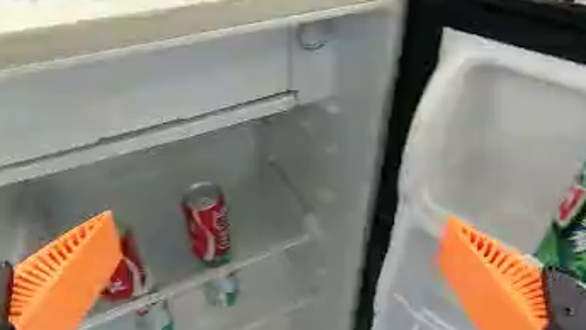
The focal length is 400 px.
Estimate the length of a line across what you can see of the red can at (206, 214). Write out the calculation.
True size ≈ 12.2 cm
Edge pixels: (200, 182), (215, 264)
Size in pixels = √((215 - 200)² + (264 - 182)²) = 83 px
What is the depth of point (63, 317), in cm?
13.2
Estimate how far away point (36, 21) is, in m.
0.237
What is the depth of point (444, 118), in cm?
30.1
